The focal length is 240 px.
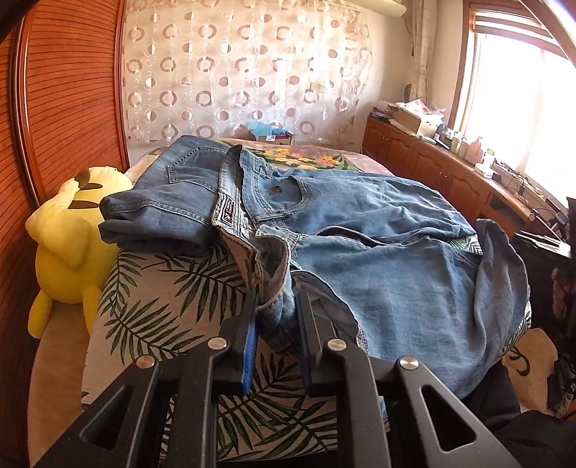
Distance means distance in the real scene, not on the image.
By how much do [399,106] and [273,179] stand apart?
6.110 ft

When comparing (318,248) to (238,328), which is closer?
(238,328)

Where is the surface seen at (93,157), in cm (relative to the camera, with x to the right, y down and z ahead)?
(-75.0, -30.8, 66.0)

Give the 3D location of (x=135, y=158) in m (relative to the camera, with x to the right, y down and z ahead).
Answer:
(-1.348, -0.690, 1.731)

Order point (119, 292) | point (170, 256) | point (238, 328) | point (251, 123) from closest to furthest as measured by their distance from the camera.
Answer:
point (238, 328)
point (119, 292)
point (170, 256)
point (251, 123)

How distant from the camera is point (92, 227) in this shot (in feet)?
1.18

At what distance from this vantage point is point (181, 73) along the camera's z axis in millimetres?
1432

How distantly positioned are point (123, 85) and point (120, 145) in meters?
1.08

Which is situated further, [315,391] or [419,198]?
[419,198]

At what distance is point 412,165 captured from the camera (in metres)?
1.60

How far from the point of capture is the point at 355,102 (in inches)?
73.66

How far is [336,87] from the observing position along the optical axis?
1.76 metres

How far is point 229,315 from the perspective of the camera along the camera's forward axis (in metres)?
0.20

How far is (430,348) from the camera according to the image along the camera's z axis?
18.7 centimetres

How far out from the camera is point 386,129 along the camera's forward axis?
180.3 centimetres

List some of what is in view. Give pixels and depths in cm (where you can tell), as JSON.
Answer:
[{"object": "leaf-print sheet", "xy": [160, 291], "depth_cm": 21.1}, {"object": "yellow plush toy", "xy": [68, 237]}]

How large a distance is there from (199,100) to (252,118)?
0.48m

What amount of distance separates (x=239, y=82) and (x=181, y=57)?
0.55 meters
